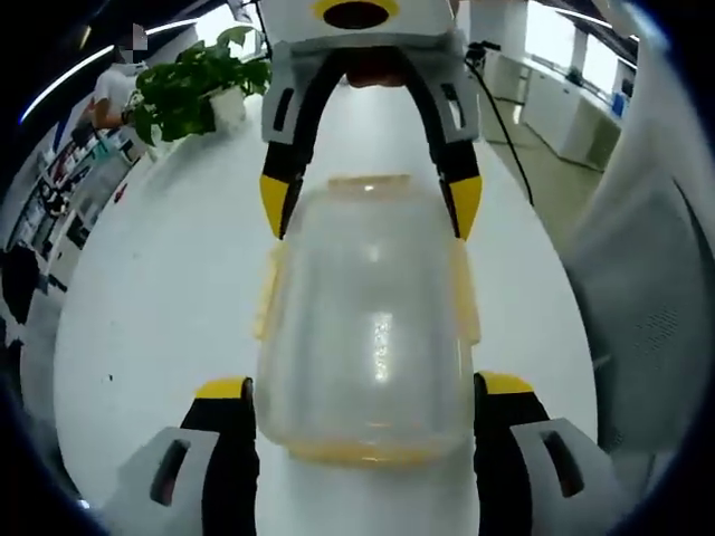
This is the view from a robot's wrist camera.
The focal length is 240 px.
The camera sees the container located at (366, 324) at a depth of 0.158 metres.
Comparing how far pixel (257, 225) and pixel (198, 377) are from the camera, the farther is pixel (257, 225).
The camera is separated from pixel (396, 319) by 0.158 metres.
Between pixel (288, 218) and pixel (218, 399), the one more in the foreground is pixel (218, 399).
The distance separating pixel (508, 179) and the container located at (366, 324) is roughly 0.279 metres.
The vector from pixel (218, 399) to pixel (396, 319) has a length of 0.119 metres.
